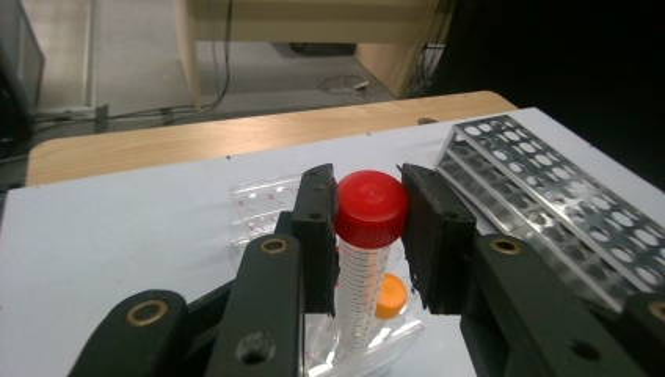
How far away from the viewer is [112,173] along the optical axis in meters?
0.35

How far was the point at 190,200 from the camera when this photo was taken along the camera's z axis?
0.34 metres

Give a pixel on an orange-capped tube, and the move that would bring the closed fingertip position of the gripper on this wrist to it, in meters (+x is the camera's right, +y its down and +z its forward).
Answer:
(389,297), offset (0.019, 0.046, 0.055)

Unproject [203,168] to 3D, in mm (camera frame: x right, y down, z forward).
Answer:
(-144, -22, 380)

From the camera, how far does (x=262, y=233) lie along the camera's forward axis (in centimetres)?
24.6

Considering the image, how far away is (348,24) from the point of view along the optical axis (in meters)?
1.62

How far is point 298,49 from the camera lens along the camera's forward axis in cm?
230.1

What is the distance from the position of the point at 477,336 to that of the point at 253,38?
159.8cm

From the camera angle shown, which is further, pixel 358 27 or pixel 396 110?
pixel 358 27

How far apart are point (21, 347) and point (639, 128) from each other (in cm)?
127.0

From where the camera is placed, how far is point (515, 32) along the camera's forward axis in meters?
1.18

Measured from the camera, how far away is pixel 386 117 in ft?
1.88

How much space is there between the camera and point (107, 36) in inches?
79.31

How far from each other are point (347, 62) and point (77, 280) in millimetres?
2282

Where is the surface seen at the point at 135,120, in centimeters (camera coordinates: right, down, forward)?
(-86.9, -30.3, 149.5)

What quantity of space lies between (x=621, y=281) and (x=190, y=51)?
5.249ft

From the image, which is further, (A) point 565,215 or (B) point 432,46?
(B) point 432,46

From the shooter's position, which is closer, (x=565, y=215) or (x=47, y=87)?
(x=565, y=215)

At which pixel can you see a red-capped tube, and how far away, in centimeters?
(369, 236), 9.7 centimeters
